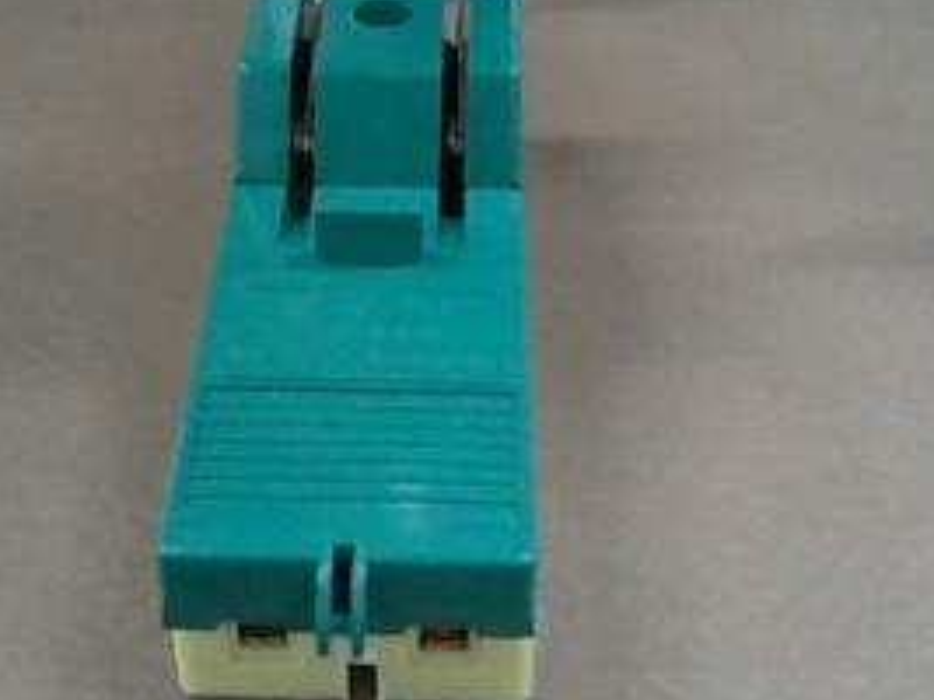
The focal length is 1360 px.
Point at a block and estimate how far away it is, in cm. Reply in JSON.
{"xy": [351, 351], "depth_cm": 17.3}
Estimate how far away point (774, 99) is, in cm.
27.2
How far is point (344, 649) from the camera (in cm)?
15.9
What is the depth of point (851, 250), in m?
0.236
